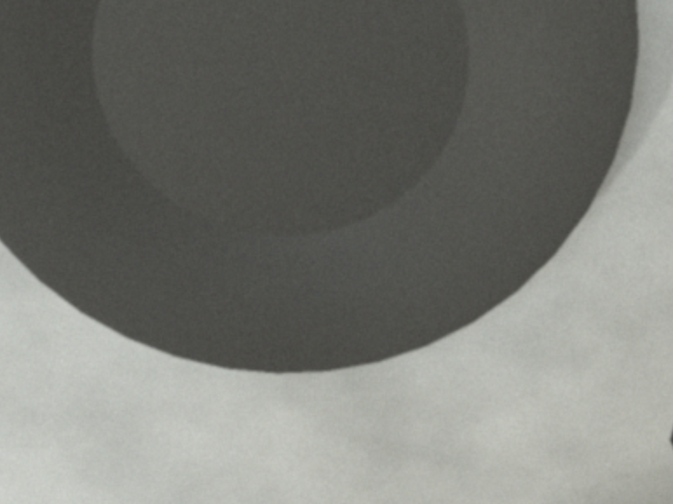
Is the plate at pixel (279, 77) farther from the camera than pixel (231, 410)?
no
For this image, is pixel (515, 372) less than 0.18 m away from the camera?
no
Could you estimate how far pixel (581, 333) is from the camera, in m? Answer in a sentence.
Seen from the camera, pixel (581, 333) lies at a depth of 0.267 m.
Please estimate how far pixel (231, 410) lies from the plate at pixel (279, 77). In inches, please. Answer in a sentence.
A straight line from pixel (231, 410) to the plate at pixel (279, 77) would be 4.5 in long.
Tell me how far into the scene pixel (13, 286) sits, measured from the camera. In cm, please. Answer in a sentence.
Relative to the camera, pixel (13, 286) sits at a depth of 25.6 cm.
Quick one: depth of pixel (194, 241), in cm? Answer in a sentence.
In this image, the depth of pixel (194, 241) is roughly 24.0 cm.
